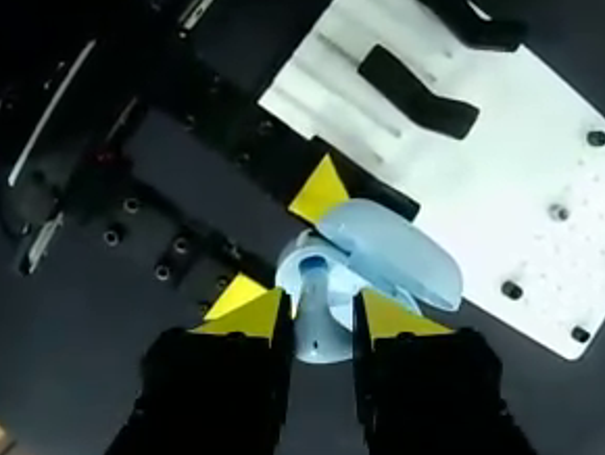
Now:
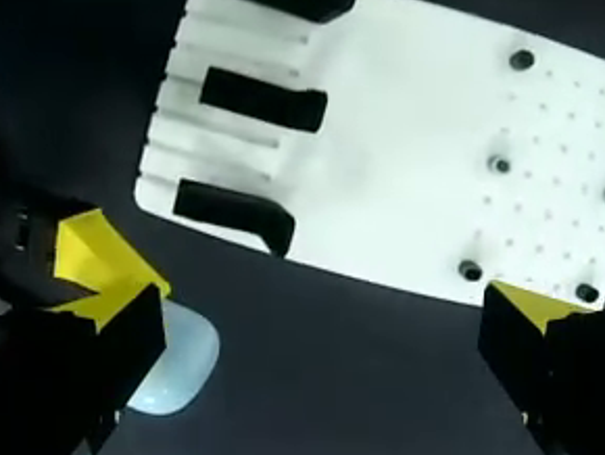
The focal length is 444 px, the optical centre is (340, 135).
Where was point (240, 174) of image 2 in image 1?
[356, 147]
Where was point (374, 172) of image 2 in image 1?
[468, 186]
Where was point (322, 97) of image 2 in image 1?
[473, 112]
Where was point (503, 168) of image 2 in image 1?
[561, 217]
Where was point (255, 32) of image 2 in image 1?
[409, 28]
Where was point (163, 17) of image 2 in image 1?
out of view
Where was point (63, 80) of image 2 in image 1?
out of view
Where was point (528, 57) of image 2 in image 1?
[603, 138]
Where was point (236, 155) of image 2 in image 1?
[359, 130]
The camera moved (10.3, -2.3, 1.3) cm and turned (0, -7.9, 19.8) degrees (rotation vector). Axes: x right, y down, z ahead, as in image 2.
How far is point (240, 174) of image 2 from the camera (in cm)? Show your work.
Same point in image 1: (356, 147)
Lens distortion: small
Without the rotation = (356, 147) rotated by (0, 7.9, -19.8) degrees = (420, 130)
Disparity in x = 420 − 240 = 180 px
Pixels from centre = 420 − 340 = 80 px
Depth = (focal length × move right − pixels from centre × move ahead) / disparity = (444 × 10.3 − 80 × 1.3) / 180 = (4573.2 − 104) / 180 = 4469.2 / 180 = 24.8 cm
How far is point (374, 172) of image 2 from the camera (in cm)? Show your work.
Same point in image 1: (468, 186)
Lens distortion: small
Without the rotation = (468, 186) rotated by (0, 7.9, -19.8) degrees = (547, 129)
Disparity in x = 547 − 374 = 173 px
Pixels from centre = 547 − 340 = 207 px
Depth = (focal length × move right − pixels from centre × move ahead) / disparity = (444 × 10.3 − 207 × 1.3) / 173 = (4573.2 − 269.1) / 173 = 4304.1 / 173 = 24.9 cm
